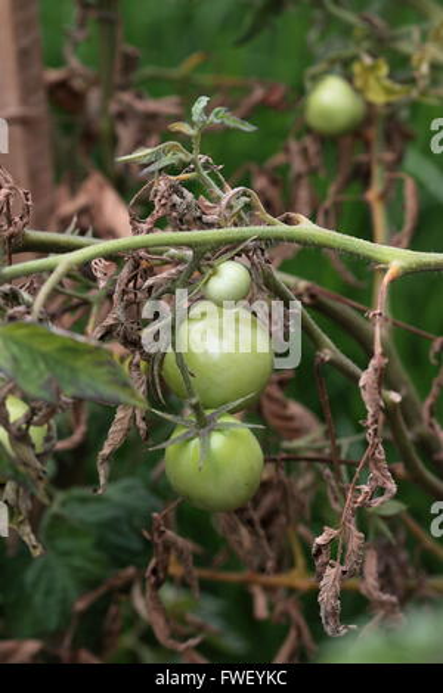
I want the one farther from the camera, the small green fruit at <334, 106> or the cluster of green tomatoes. small green fruit
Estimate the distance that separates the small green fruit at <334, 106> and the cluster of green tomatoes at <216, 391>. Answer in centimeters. 48.2
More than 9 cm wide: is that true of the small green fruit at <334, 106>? No.
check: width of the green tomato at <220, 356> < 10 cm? Yes.
